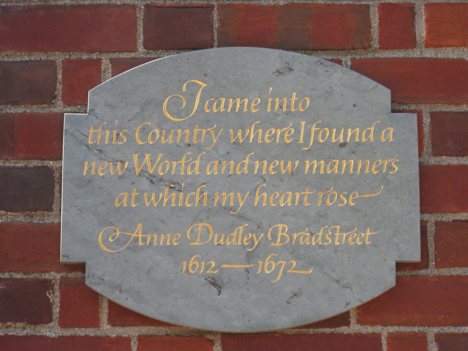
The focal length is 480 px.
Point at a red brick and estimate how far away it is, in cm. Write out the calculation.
Pixel: (295, 26)
Endpoints: (219, 24), (369, 27)
Size in pixels = √((369 - 219)² + (27 - 24)²) = 150 px
Actual size ≈ 20.3 cm
Depth = focal length · actual size / size in pixels = 480 · 20.3 / 150 = 65.0 cm
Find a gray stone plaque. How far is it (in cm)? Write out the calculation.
Pixel: (241, 188)
Endpoints: (64, 188), (418, 188)
Size in pixels = 418 - 64 = 354 px
Actual size ≈ 45.3 cm
Depth = focal length · actual size / size in pixels = 480 · 45.3 / 354 = 61.4 cm
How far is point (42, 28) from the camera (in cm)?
64.4
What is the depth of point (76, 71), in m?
0.643
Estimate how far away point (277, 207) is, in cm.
61.1
